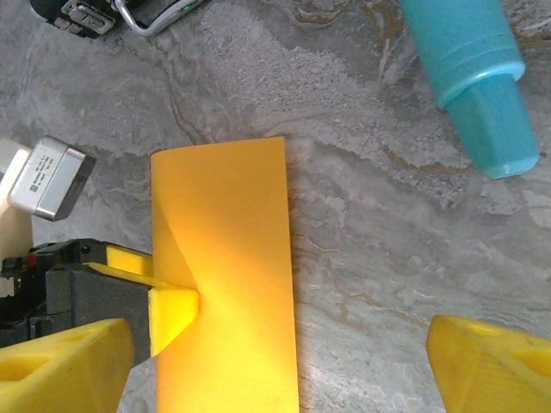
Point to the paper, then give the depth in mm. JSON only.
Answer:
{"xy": [227, 258], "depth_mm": 206}

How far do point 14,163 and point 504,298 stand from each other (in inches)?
9.55

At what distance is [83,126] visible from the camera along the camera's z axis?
1.258 ft

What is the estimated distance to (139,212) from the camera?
0.304 meters

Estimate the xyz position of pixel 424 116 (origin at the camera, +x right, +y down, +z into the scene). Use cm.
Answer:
(7.1, -4.4, 16.2)

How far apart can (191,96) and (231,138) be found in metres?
0.061

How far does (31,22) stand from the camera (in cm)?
51.1

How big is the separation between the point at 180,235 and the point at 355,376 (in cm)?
13.3

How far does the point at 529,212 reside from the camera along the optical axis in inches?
5.33

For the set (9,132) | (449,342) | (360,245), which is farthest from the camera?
(9,132)

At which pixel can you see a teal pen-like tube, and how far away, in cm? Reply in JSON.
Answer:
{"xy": [473, 69], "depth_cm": 12.3}

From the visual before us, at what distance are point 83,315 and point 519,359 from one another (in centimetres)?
16.7

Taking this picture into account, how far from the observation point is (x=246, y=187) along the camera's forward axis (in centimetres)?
20.5

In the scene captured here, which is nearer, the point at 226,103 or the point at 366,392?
the point at 366,392

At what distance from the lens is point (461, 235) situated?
150 mm

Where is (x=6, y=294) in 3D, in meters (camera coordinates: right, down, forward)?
(-0.127, 0.041, 0.156)

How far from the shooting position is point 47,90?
0.457 metres

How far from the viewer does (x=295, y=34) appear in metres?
0.210
